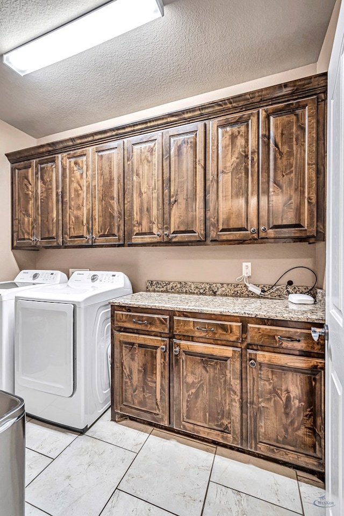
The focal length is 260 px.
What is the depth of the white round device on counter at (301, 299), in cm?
172.2
